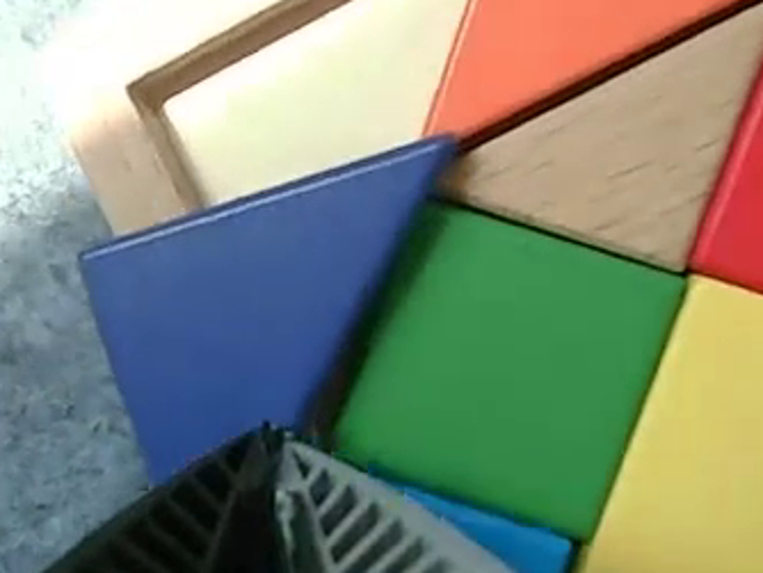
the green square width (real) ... 0.034m
